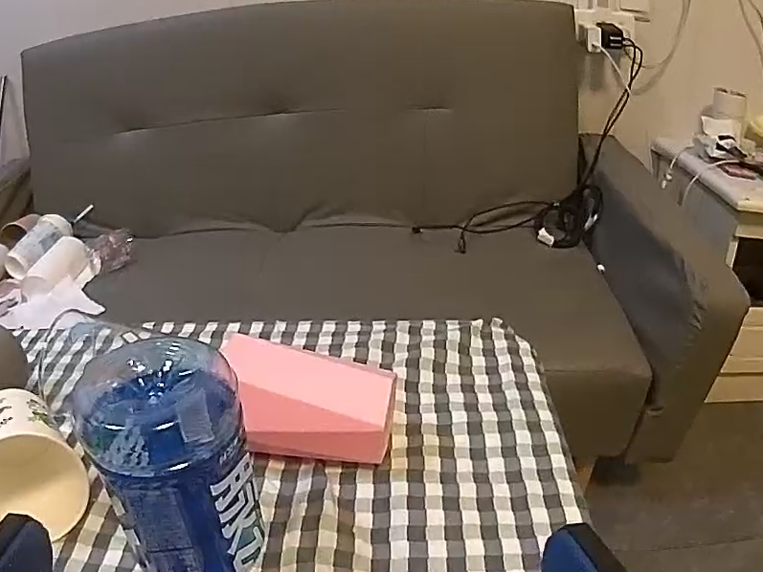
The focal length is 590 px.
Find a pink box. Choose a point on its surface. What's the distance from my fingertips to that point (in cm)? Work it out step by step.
Where the fingertips would meet: at (304, 514), depth ≈ 12.9 cm
Pink box: at (315, 408), depth ≈ 30.8 cm
Ahead = object depth - fingertip depth = 30.8 - 12.9 = 17.9 cm
Right of the fingertips ≈ 0.7 cm
Down from the fingertips ≈ -0.6 cm
Distance = √(ahead² + right² + down²) = √(17.9² + 0.7² + (-0.6)²) = 17.9 cm
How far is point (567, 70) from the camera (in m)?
0.950
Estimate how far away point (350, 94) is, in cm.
103.6
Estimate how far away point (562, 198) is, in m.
1.037
